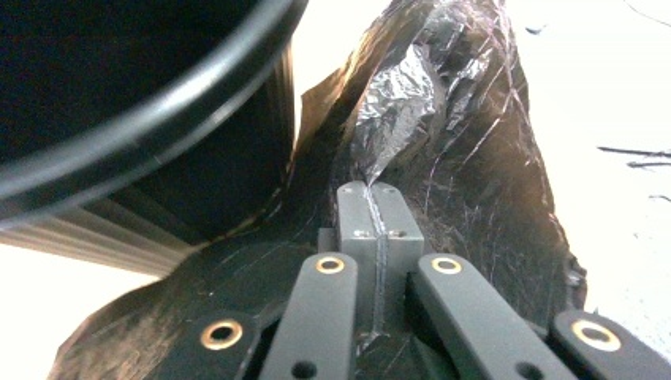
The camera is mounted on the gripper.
[request] Give me the range from the camera to the surface at (322, 60). I need it in mm. A rough figure will do.
[reply] Approximately 452 mm.
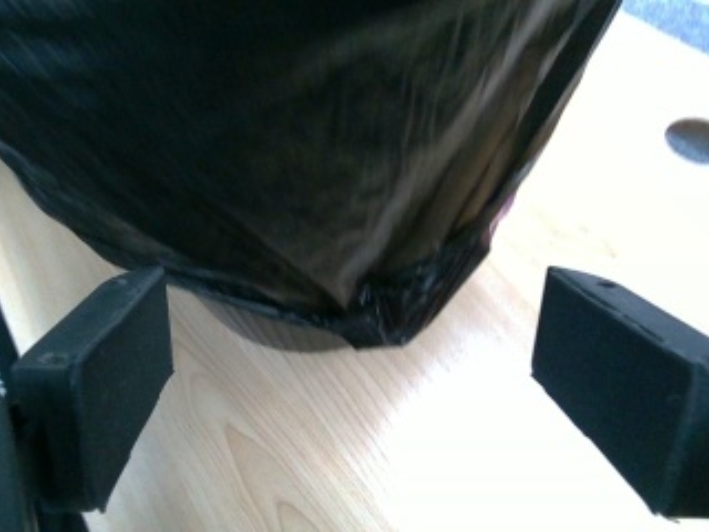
[request] Give me the range from the camera to the surface at (410, 495). I need it in mm. A rough figure will do.
[reply] Approximately 285 mm.
